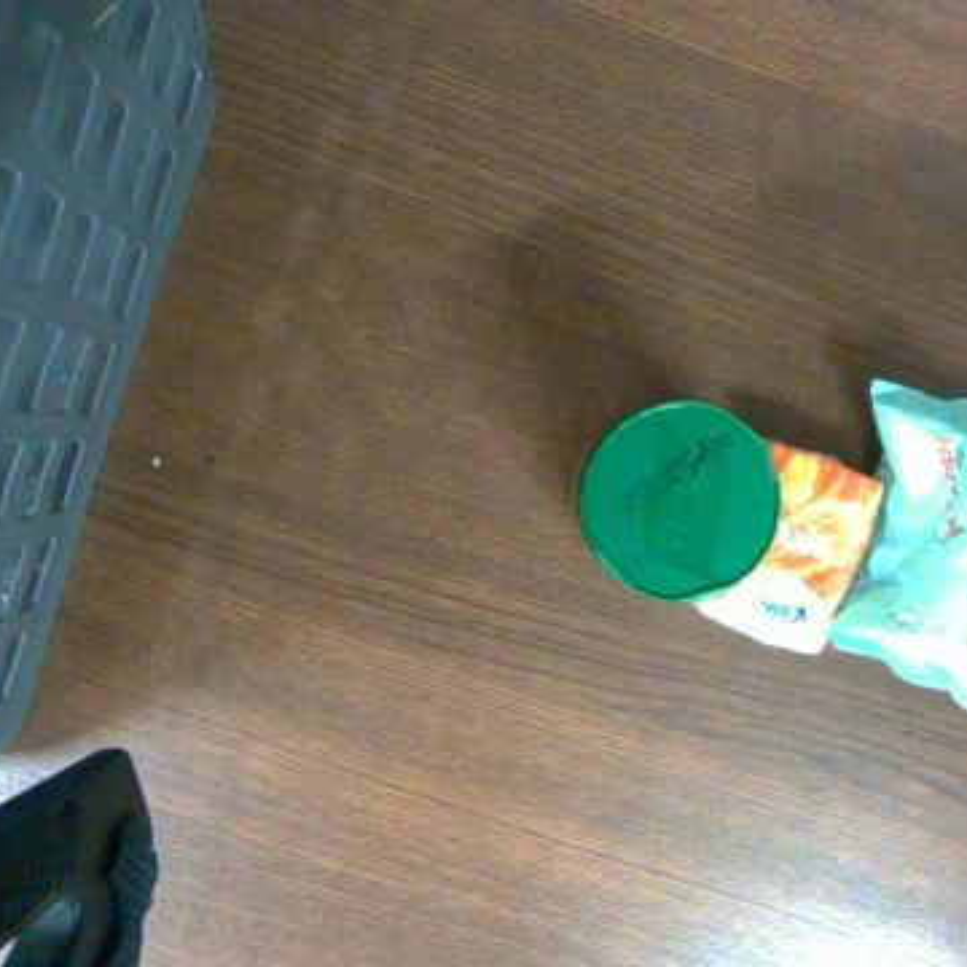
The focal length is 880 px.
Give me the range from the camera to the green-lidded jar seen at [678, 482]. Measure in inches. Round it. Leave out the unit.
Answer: 11
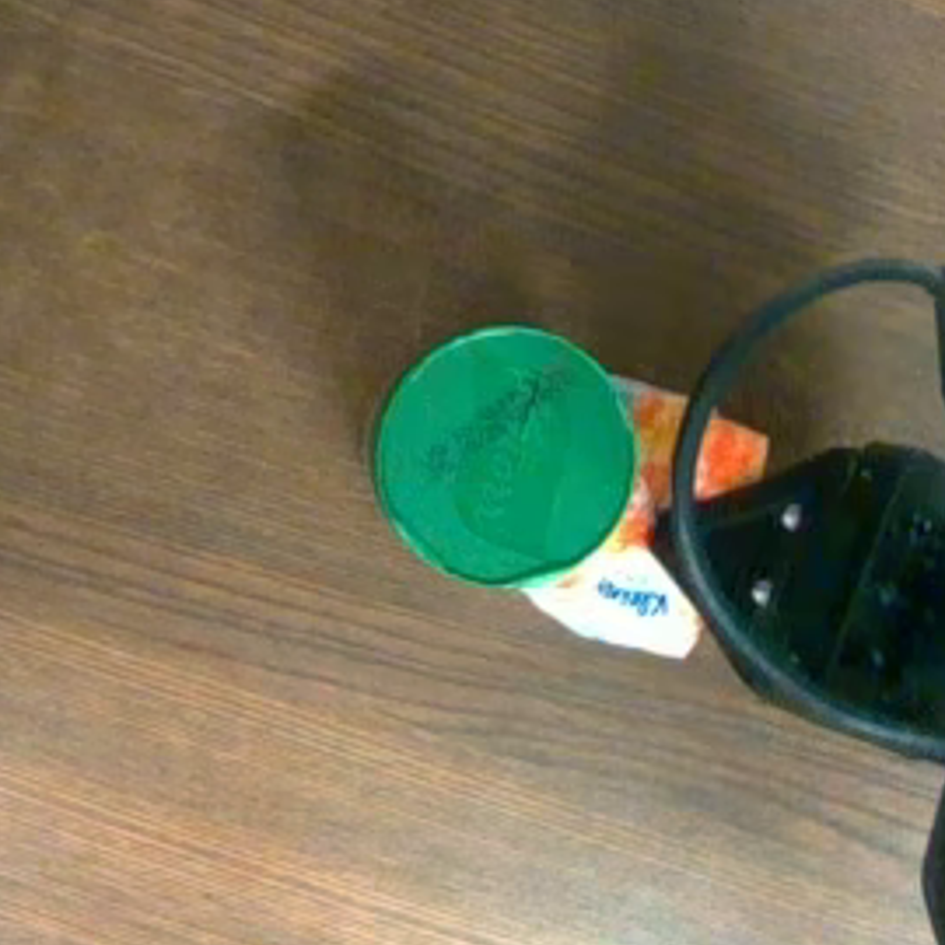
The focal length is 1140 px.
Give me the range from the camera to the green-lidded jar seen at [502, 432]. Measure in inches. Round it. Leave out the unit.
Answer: 11
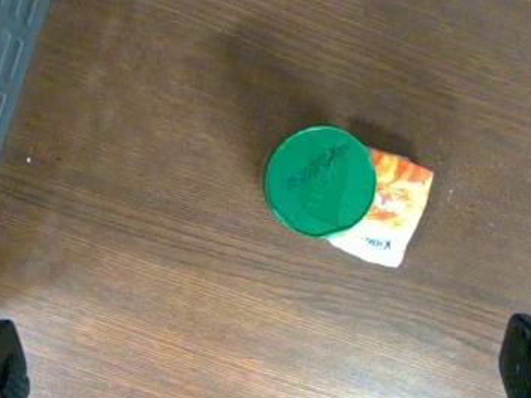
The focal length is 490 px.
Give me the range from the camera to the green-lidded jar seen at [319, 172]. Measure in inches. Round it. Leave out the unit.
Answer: 11
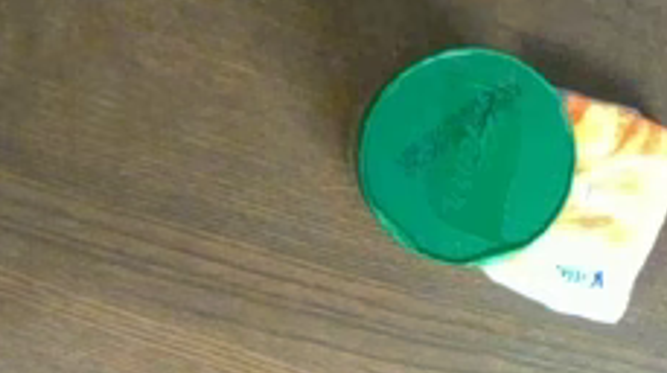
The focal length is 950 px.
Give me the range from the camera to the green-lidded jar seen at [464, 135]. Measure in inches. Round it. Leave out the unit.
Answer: 11
